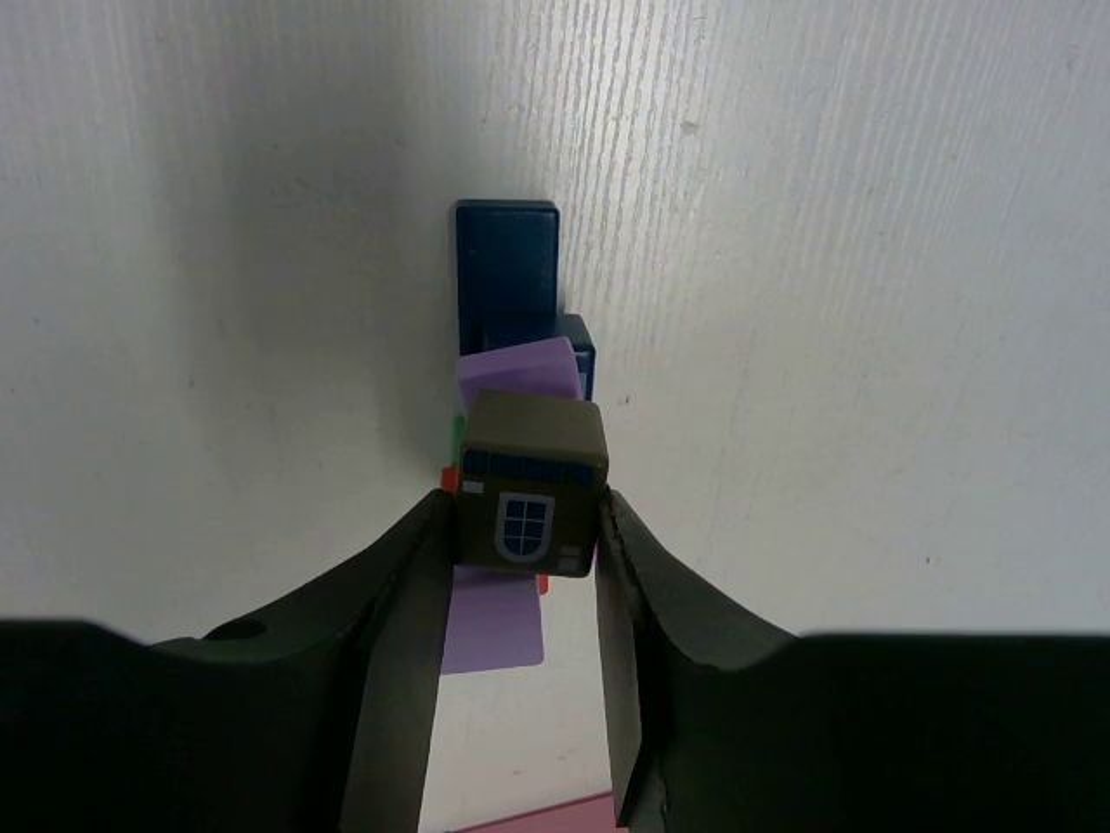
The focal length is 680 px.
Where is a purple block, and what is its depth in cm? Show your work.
Pixel: (517, 368)
Edge pixels: (460, 384), (577, 366)
Span in the image = sqrt((577 - 460)^2 + (384 - 366)^2) = 118 px
Actual span: about 2.9 cm
Distance = focal length * actual span / span in the image = 680 * 2.9 / 118 = 16.7 cm
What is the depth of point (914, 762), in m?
0.030
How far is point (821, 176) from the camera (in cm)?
21.0
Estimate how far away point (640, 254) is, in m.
0.216
